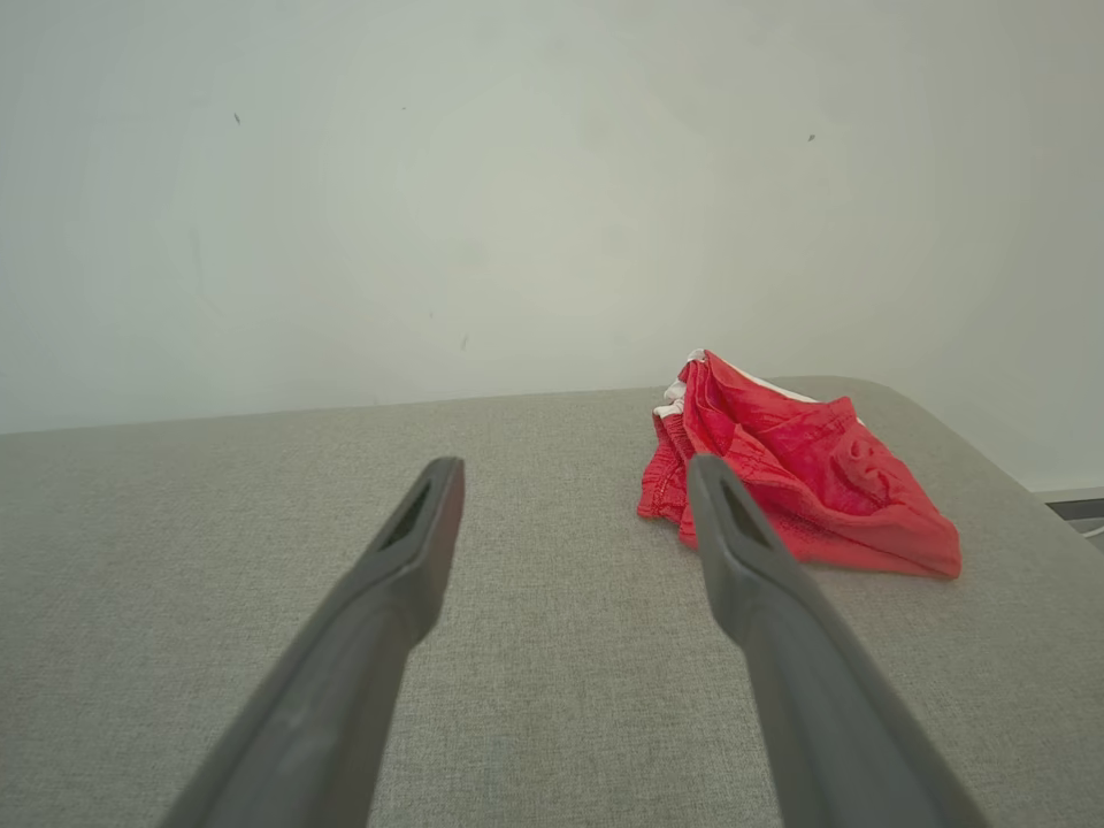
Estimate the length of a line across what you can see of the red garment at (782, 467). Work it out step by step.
Actual size ≈ 15.5 cm
Edge pixels: (658, 440), (928, 499)
Size in pixels = √((928 − 658)² + (499 − 440)²) = 276 px
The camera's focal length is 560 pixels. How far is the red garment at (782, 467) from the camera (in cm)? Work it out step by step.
Distance from the camera = focal length × actual size / size in pixels = 560 × 15.5 / 276 = 31.4 cm
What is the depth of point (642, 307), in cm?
62.6
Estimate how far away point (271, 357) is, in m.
0.624
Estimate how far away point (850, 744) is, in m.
0.059
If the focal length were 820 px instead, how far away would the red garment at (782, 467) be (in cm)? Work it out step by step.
Distance from the camera = focal length × actual size / size in pixels = 820 × 15.5 / 276 = 46.1 cm
